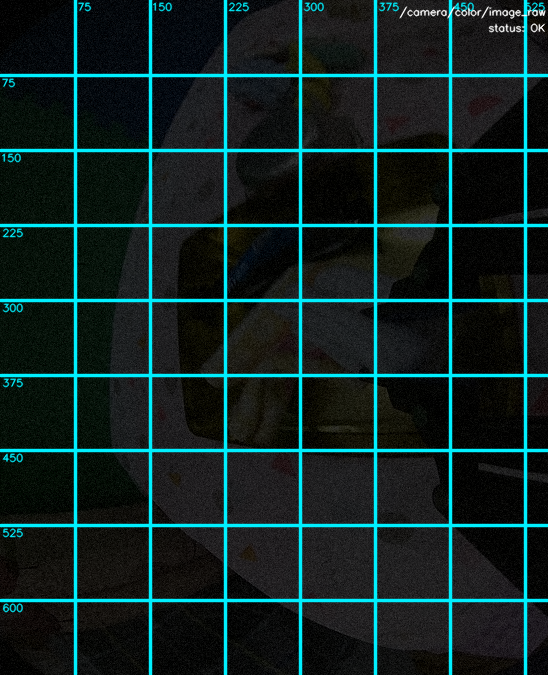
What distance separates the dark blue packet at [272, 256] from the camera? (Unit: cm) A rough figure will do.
Roughly 20 cm.
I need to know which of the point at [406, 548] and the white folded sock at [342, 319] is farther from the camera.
The more distant is the point at [406, 548].
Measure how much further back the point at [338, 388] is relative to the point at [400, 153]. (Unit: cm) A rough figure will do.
It's 6 cm deeper.
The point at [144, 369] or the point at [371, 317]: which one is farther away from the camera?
The point at [144, 369] is farther.
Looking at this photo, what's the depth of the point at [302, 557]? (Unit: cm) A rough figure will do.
20 cm from the camera.
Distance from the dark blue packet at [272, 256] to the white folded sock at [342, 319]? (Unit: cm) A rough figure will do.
They're about 11 cm apart.
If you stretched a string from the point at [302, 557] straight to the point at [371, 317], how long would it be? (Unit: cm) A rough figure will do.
Roughly 23 cm in a straight line.
